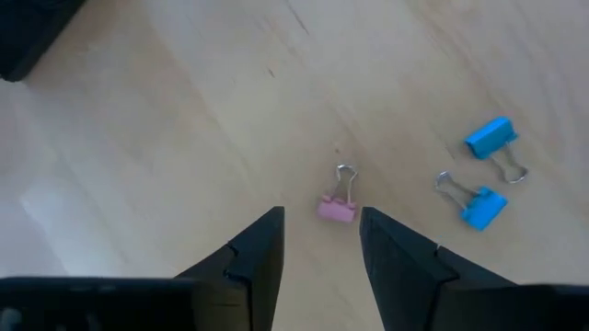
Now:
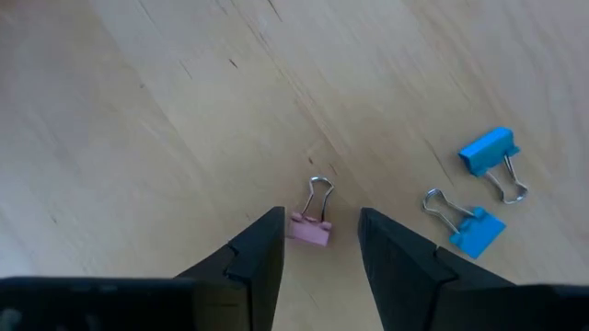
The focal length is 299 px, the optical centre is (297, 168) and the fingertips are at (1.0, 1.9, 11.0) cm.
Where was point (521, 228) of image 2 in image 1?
[524, 203]
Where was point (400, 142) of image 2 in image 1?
[413, 132]
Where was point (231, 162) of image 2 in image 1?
[271, 155]
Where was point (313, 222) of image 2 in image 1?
[340, 202]
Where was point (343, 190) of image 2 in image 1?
[366, 175]
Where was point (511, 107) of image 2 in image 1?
[510, 99]
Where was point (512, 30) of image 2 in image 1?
[509, 34]
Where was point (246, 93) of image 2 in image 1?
[282, 97]
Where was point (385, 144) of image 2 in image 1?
[400, 135]
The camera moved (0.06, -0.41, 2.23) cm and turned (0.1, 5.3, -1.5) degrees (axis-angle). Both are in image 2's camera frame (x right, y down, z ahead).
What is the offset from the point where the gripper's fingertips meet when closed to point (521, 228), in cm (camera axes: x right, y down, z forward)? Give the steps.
In image 1: (524, 203)
Lens distortion: small
Without the rotation = (524, 203) rotated by (-0.1, -5.3, 1.5) degrees = (482, 207)
Shift in x = 482 - 521 = -39 px
Pixels from centre = 482 - 297 = 185 px
Depth = (focal length * move right - pixels from centre * move ahead) / shift = (299 * 0.06 - 185 * 2.23) / (-39) = (17.94 - 412.55) / (-39) = -394.61 / (-39) = 10.1 cm
Right of the camera ~ 7.7 cm
Down from the camera ~ 2.1 cm
Offset = (right, down, depth) - fingertips = (7.7, 2.1, 10.1) - (1.0, 1.9, 11.0) = (6.7, 0.2, -0.9) cm
Between the fingers? no
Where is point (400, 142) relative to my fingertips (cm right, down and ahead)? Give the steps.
In image 1: (413, 132)
Lens distortion: small
Without the rotation = (413, 132) rotated by (-0.1, -5.3, 1.5) degrees = (383, 136)
Shift in x = 383 - 400 = -17 px
Pixels from centre = 383 - 297 = 86 px
Depth = (focal length * move right - pixels from centre * move ahead) / shift = (299 * 0.06 - 86 * 2.23) / (-17) = (17.94 - 191.78) / (-17) = -173.84 / (-17) = 10.2 cm
Right of the camera = (x - centre x) * depth / focal length = (400 - 297) * 10.2 / 299 = 3.5 cm
Down from the camera = (y - centre y) * depth / focal length = (142 - 168) * 10.2 / 299 = -0.9 cm
Offset = (right, down, depth) - fingertips = (3.5, -0.9, 10.2) - (1.0, 1.9, 11.0) = (2.5, -2.8, -0.8) cm
Between the fingers? no
